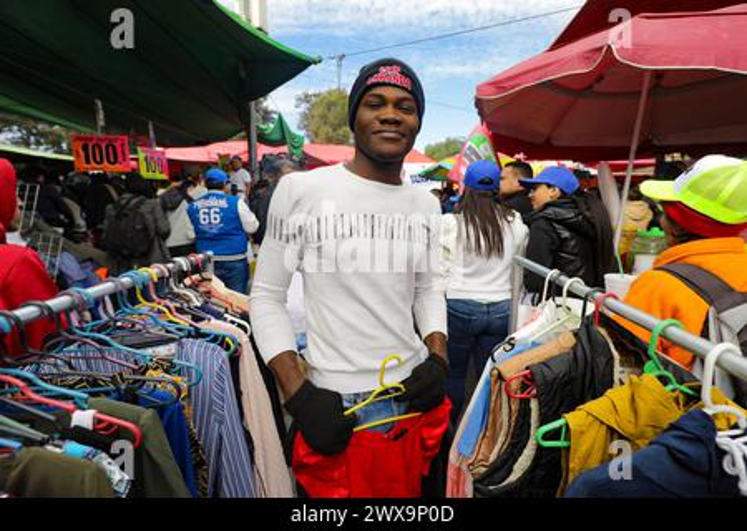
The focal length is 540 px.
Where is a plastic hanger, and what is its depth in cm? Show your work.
Position in the image: (648, 369)
Edges: (540, 445), (681, 327)
Span in pixels = √((681 − 540)² + (445 − 327)²) = 184 px
Actual span ≈ 34.5 cm
Depth = focal length × actual span ÷ span in pixels = 540 × 34.5 ÷ 184 = 101.2 cm
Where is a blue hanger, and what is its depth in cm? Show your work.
Position in the image: (138, 352)
Edges: (72, 327), (201, 377)
Span in pixels = √((201 − 72)² + (377 − 327)²) = 138 px
Actual span ≈ 31.1 cm
Depth = focal length × actual span ÷ span in pixels = 540 × 31.1 ÷ 138 = 121.7 cm
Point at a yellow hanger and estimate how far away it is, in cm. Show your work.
Position in the image: (379, 397)
Edges: (367, 428), (399, 355)
Span in pixels = √((399 − 367)² + (428 − 355)²) = 80 px
Actual span ≈ 17.0 cm
Depth = focal length × actual span ÷ span in pixels = 540 × 17.0 ÷ 80 = 114.8 cm
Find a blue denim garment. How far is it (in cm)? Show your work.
Position in the image: (472, 342)
Edges: (452, 420), (485, 304)
Span in pixels = √((485 − 452)² + (420 − 304)²) = 121 px
Actual span ≈ 51.0 cm
Depth = focal length × actual span ÷ span in pixels = 540 × 51.0 ÷ 121 = 227.6 cm
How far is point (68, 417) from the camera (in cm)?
88.4
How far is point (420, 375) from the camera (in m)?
1.15
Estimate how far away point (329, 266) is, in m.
1.12
